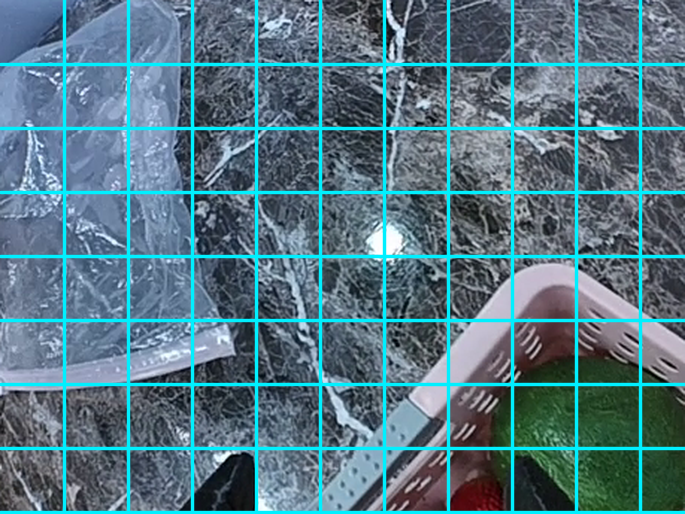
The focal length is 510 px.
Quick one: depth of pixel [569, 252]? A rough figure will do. Pixel [569, 252] sits about 0.23 m away.
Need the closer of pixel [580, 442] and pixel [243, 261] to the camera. Closer: pixel [580, 442]
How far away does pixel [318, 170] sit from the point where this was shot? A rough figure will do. Its depth is about 0.31 m.
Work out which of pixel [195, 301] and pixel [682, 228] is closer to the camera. Should be pixel [682, 228].
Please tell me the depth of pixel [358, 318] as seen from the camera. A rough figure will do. Its depth is about 0.26 m.
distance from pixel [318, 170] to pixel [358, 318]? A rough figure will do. The distance is about 0.10 m.
